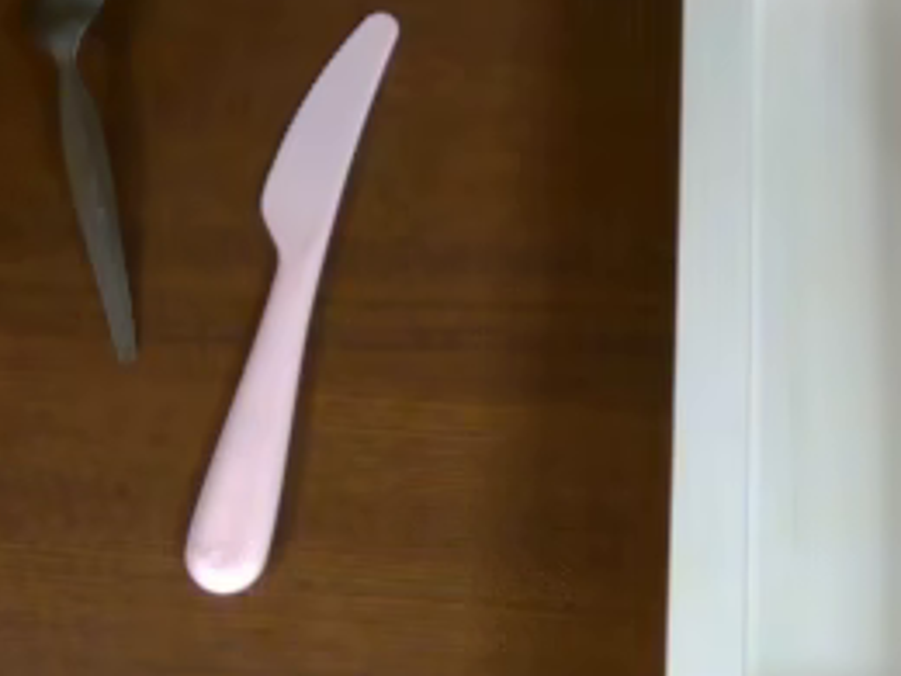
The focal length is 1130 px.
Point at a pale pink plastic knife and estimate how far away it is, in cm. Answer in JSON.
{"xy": [240, 497], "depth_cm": 30.1}
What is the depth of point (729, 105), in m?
0.28
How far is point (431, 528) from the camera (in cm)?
30.5
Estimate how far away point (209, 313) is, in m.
0.32
